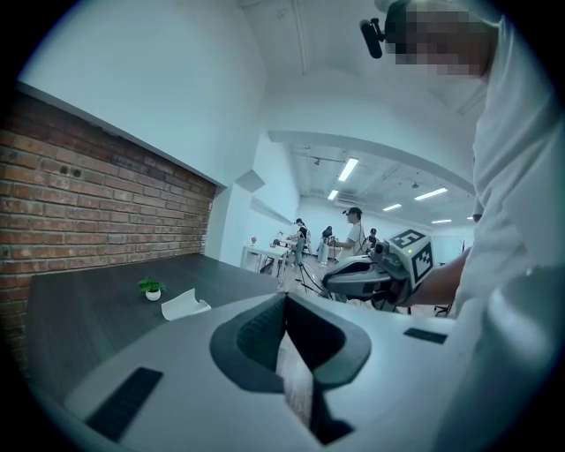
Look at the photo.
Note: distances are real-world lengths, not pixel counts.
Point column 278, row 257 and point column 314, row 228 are 330 centimetres apart.
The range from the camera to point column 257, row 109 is 126 centimetres.
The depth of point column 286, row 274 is 337 centimetres.
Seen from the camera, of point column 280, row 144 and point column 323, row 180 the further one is point column 323, row 180.
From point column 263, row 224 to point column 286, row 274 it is 155 centimetres.
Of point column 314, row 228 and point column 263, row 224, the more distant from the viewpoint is point column 314, row 228.
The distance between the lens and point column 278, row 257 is 192 centimetres.
